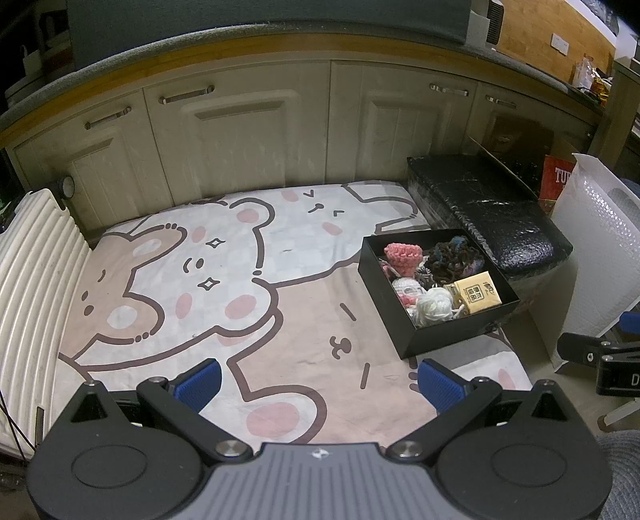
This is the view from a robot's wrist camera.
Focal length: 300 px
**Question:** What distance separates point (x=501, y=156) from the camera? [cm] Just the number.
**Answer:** 65.4

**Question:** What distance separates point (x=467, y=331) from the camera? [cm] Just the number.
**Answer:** 38.2

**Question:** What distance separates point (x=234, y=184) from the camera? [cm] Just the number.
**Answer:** 60.6

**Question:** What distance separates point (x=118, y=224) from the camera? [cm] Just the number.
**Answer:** 57.8

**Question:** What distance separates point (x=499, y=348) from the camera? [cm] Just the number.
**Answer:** 39.9

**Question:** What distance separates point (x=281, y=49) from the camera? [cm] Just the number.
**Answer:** 37.7

